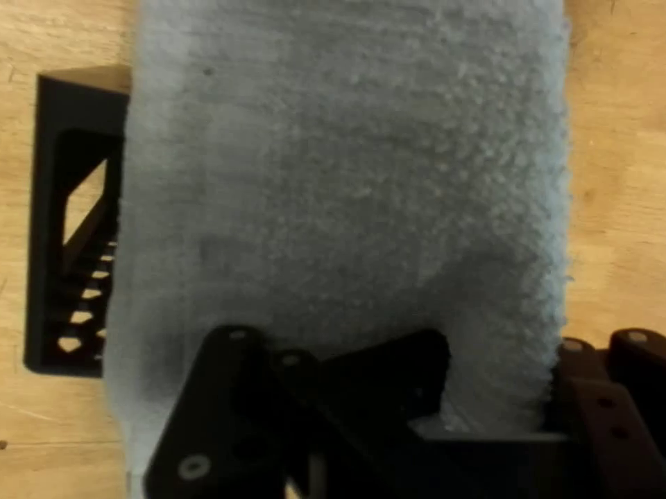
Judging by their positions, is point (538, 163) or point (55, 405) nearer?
point (538, 163)

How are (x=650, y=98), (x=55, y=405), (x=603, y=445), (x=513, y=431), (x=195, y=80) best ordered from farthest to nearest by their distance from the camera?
(x=650, y=98) → (x=55, y=405) → (x=195, y=80) → (x=513, y=431) → (x=603, y=445)

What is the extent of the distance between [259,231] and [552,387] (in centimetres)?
7.9

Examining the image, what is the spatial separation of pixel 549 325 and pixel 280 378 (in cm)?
6.3

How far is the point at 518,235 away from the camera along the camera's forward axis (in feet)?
0.40

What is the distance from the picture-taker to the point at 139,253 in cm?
13.7

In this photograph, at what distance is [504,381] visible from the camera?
0.10 metres

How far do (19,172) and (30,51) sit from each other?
0.06 metres

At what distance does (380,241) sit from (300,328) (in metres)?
0.03

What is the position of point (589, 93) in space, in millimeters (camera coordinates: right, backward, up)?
(150, -296, 92)

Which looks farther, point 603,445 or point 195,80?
point 195,80

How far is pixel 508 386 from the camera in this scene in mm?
103

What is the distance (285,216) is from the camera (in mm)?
135

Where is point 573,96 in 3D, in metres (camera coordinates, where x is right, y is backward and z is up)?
(0.140, -0.294, 0.089)

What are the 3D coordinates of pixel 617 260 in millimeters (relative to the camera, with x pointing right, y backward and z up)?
(195, -345, -8)

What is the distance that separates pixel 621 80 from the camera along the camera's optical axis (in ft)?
0.98

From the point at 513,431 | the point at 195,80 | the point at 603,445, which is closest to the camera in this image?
the point at 603,445

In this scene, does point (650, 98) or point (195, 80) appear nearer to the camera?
point (195, 80)

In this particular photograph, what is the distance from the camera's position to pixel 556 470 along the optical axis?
0.08m

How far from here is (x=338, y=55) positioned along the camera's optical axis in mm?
130

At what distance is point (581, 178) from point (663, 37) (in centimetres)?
9.1

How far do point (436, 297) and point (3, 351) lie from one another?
0.807 ft

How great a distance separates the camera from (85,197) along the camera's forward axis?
0.25 meters
